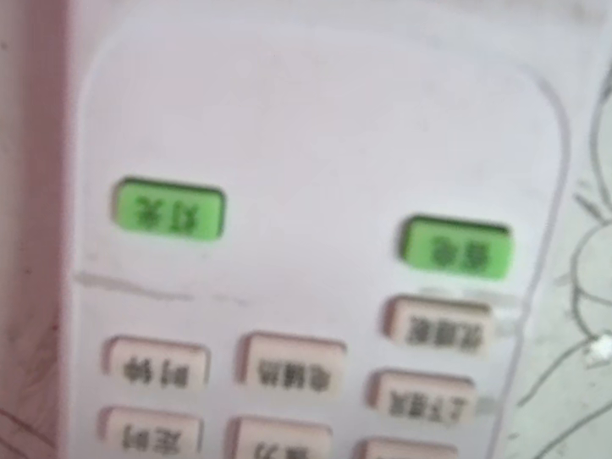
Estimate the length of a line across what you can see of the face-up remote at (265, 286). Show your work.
Physical span ≈ 5.2 cm
Edge pixels: (62, 282), (538, 292)
Span in pixels = √((538 - 62)² + (292 - 282)²) = 476 px
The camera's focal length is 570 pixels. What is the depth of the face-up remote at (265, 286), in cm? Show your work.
Depth = focal length × physical span / span in pixels = 570 × 5.2 / 476 = 6.2 cm
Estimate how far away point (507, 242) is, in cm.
6.1
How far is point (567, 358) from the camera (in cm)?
8.4
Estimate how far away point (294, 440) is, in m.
0.067
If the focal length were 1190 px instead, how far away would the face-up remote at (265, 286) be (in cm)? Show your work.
Depth = focal length × physical span / span in pixels = 1190 × 5.2 / 476 = 13.0 cm
